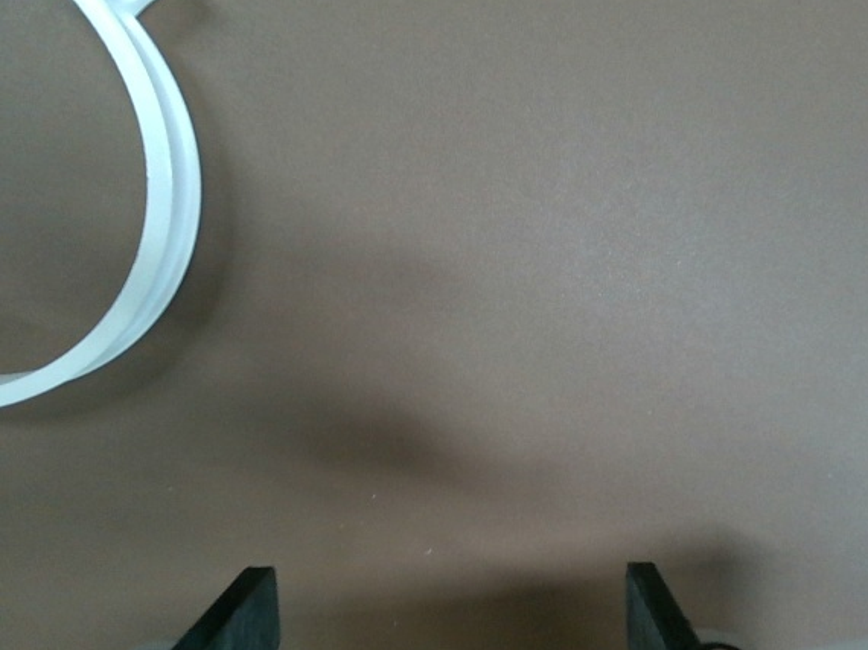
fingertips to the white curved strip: 16.3 centimeters
